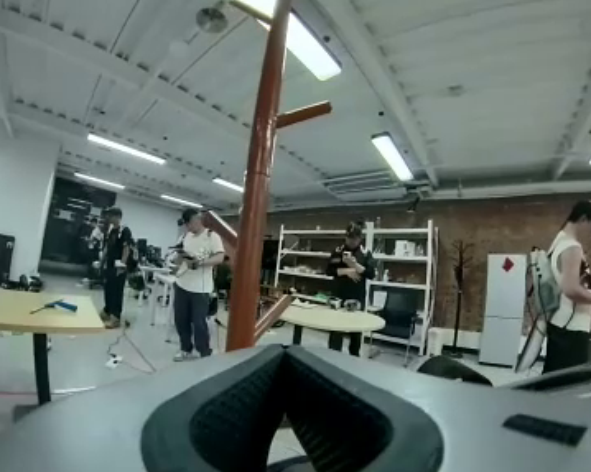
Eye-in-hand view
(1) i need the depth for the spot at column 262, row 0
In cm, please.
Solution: Maybe 102.2 cm.
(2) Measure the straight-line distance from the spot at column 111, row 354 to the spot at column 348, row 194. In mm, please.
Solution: My estimate is 4275 mm.
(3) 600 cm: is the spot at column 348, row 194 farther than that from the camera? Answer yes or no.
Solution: No
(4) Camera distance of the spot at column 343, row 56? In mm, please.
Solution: Around 1774 mm.
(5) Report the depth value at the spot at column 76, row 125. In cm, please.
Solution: 281.2 cm, roughly.
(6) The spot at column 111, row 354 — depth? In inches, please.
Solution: Looks like 76.4 in.
